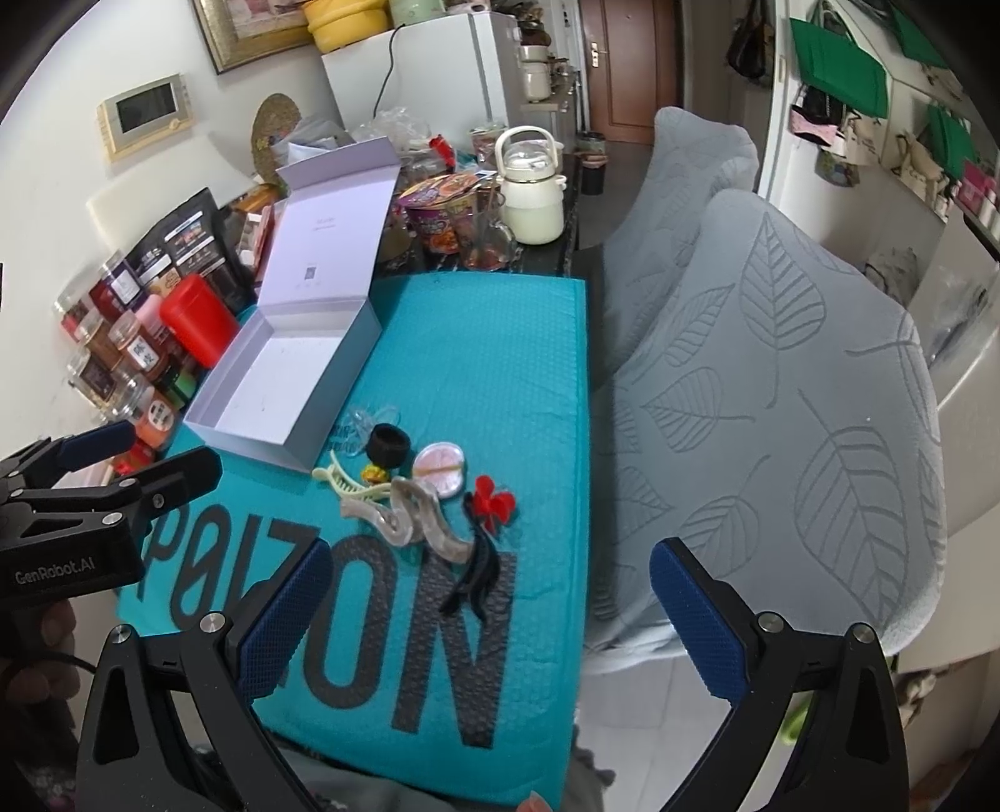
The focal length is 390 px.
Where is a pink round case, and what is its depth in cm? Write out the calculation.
Position in the image: (439, 468)
Opposite edges: (413, 461), (464, 476)
Apparent span = √((464 - 413)² + (476 - 461)²) = 53 px
True span ≈ 5.3 cm
Depth = focal length · true span / apparent span = 390 · 5.3 / 53 = 39.0 cm
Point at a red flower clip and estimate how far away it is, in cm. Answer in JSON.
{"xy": [491, 500], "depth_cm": 31.7}
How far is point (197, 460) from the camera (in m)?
0.117
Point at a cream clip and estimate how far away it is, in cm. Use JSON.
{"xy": [350, 485], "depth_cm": 36.5}
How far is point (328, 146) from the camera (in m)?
0.546
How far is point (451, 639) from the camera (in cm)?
28.3
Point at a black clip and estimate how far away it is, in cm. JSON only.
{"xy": [479, 578], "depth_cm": 30.3}
